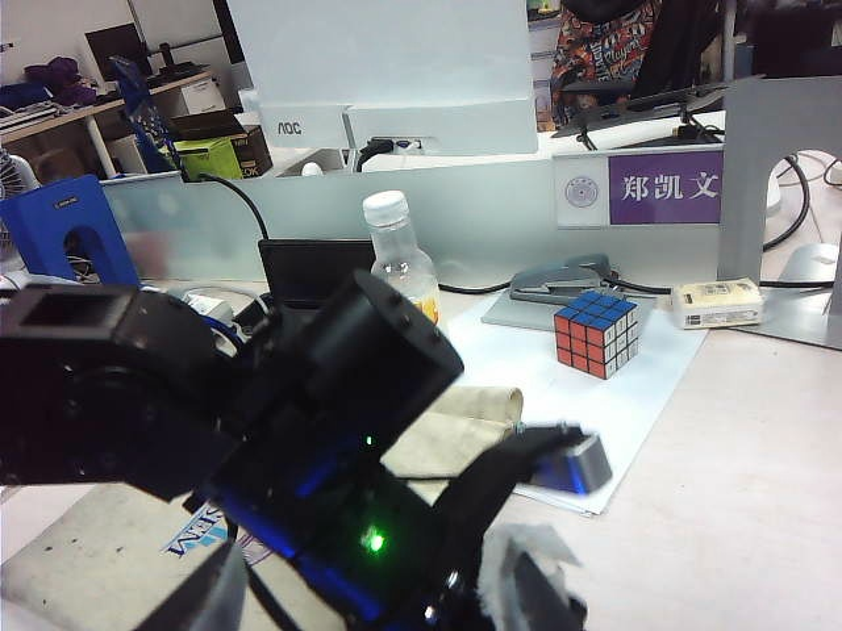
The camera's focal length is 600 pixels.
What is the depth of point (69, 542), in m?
0.515
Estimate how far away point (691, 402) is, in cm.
53.6
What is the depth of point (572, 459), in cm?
26.8
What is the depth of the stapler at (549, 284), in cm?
71.9
